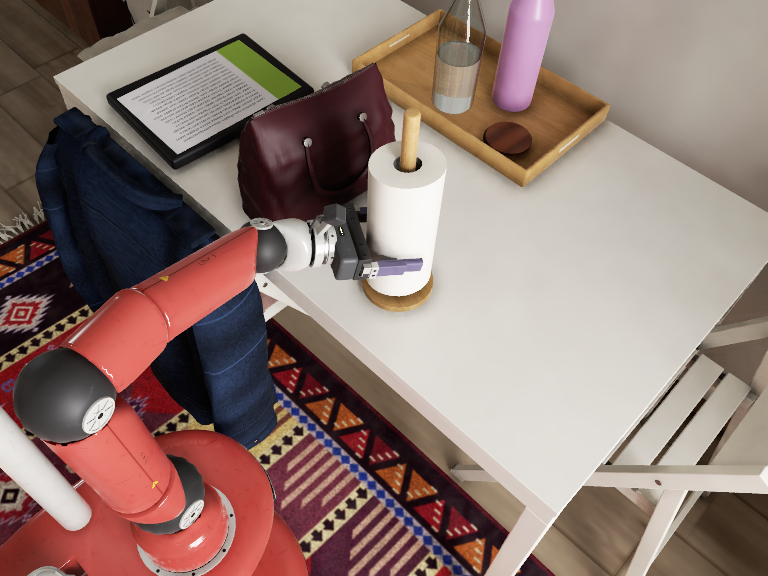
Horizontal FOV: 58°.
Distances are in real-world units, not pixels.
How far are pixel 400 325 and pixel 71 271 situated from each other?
0.902 m

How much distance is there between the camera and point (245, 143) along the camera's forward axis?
1120 millimetres

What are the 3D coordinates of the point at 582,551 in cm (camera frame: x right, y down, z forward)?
(46.8, 62.2, 164.8)

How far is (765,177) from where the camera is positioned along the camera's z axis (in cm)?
134.9

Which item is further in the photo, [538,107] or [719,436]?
[719,436]

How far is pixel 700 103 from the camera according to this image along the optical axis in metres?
1.357

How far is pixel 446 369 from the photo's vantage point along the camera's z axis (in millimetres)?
1075

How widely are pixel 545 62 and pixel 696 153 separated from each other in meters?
0.386

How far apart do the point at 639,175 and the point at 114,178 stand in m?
0.956

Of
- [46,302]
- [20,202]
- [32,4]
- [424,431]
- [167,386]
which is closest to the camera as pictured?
[167,386]

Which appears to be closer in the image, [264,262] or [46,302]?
[264,262]

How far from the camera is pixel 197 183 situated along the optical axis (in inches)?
50.62

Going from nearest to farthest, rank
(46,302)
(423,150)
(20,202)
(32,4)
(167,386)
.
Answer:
(423,150) < (167,386) < (46,302) < (20,202) < (32,4)

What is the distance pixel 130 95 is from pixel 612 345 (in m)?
1.021

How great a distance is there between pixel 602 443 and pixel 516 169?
53.0 centimetres

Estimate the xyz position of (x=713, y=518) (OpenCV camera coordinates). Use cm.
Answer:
(80.5, 56.3, 170.6)

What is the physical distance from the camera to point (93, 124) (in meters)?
1.267

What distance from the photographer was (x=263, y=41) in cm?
154.7

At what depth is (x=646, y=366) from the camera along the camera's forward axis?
1092 mm

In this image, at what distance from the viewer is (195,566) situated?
115.0 centimetres

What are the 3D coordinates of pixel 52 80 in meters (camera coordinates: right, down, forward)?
(-1.224, -0.766, 2.579)

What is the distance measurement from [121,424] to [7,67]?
2.354 metres

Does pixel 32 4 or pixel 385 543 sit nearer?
pixel 385 543
